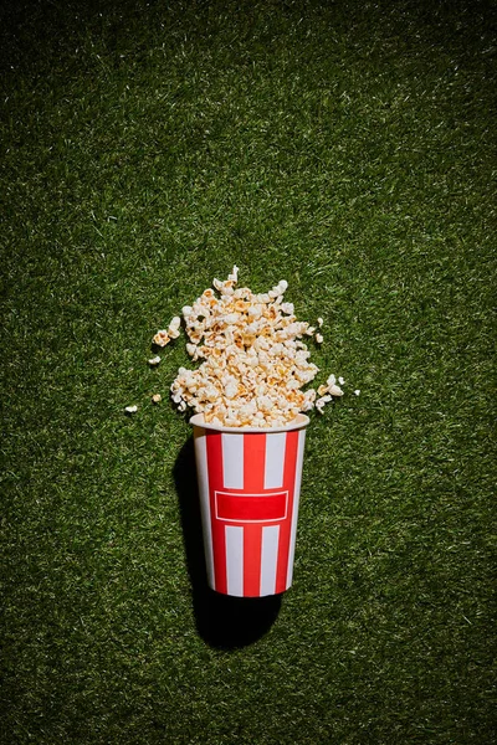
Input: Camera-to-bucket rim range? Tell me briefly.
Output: I'd estimate 73.0 cm.
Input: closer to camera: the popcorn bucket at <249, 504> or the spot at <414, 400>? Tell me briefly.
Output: Going with the popcorn bucket at <249, 504>.
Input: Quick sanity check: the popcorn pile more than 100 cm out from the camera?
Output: no
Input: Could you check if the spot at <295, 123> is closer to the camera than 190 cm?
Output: yes
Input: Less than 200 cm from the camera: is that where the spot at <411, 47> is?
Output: yes
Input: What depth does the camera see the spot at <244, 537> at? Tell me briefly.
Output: 74.8 cm or so.
